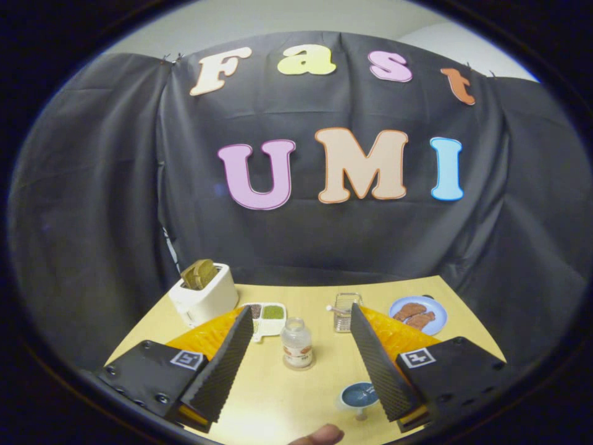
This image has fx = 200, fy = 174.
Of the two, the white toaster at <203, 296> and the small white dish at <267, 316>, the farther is the small white dish.
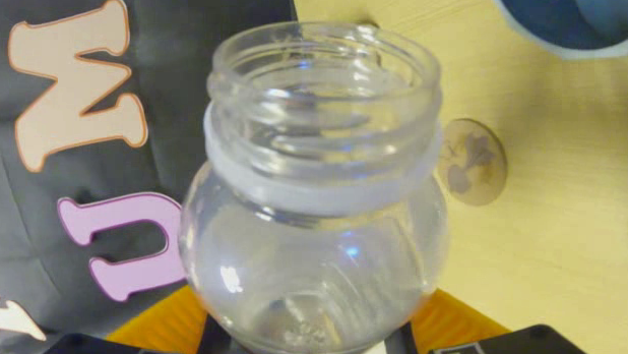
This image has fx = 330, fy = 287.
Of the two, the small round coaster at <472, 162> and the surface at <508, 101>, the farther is the small round coaster at <472, 162>.
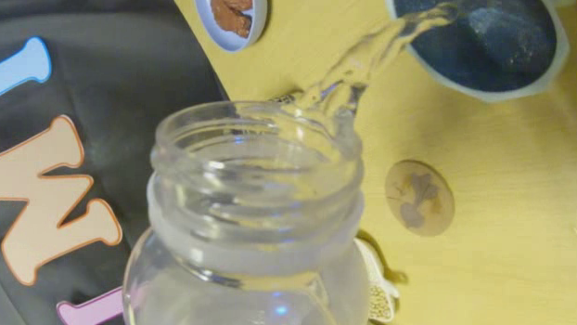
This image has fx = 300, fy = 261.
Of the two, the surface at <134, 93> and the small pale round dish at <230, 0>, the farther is the surface at <134, 93>.
